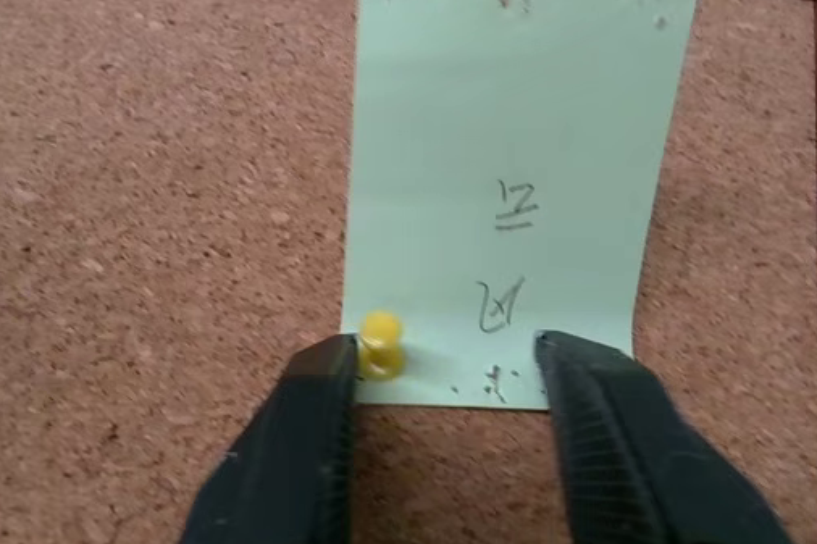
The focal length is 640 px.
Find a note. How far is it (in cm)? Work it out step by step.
Position in the image: (514, 152)
Endpoints: (350, 166), (656, 185)
Size in the image = sqrt((656 - 350)**2 + (185 - 166)**2) = 307 px
Physical size ~ 4.8 cm
Distance from the camera = focal length * physical size / size in the image = 640 * 4.8 / 307 = 10.0 cm
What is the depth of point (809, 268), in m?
0.122
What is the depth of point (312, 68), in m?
0.152
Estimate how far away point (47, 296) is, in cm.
11.4
